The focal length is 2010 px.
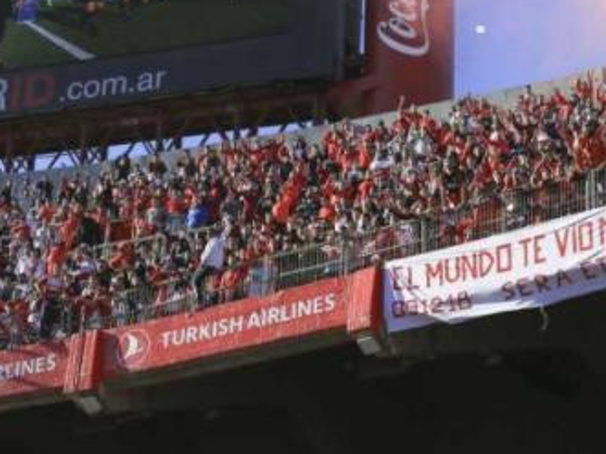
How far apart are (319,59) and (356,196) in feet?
32.8

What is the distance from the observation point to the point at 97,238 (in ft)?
114

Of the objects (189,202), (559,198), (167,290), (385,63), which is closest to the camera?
(559,198)

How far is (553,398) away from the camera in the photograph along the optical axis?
32.0 metres

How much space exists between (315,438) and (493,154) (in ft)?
17.3

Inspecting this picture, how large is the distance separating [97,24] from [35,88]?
1953 millimetres

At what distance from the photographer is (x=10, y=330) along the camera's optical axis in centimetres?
3092

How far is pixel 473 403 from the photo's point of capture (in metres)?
32.9

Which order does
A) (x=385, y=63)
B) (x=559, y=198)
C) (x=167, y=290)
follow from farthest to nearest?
1. (x=385, y=63)
2. (x=167, y=290)
3. (x=559, y=198)

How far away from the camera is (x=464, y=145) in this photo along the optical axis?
106 ft

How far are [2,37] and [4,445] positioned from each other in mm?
11579

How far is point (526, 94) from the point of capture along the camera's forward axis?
122 feet

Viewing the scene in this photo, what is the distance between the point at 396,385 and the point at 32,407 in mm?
6012

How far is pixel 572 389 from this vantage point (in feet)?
103

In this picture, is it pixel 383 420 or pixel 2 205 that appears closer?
pixel 383 420

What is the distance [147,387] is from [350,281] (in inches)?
188

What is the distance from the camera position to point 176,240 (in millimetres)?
32213

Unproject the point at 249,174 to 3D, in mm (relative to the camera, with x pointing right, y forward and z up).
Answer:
(-955, 36090, 938)

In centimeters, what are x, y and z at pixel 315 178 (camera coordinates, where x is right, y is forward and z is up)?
(22, 3444, 83)

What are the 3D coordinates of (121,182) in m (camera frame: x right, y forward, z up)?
(-3.52, 38.93, 0.87)

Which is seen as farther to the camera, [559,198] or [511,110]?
[511,110]

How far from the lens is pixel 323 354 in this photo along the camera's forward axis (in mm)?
30706

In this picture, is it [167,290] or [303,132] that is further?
[303,132]
